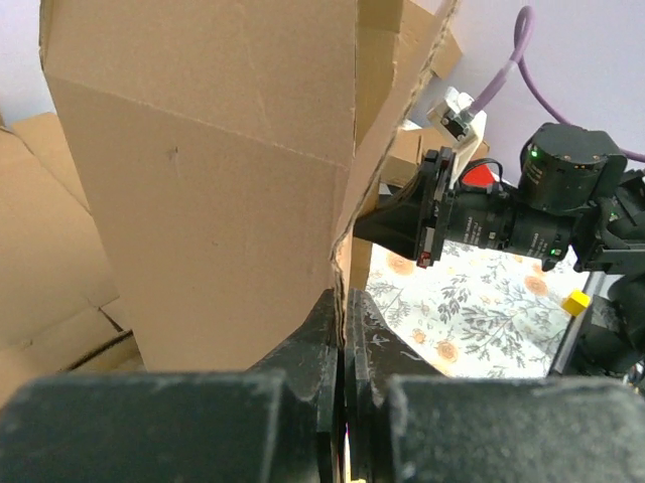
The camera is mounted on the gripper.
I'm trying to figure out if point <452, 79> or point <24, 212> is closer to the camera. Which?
Point <24, 212>.
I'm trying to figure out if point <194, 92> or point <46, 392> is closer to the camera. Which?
Point <46, 392>.
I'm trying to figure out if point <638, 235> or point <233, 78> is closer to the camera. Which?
Point <233, 78>.
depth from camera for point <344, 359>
8.9 cm.
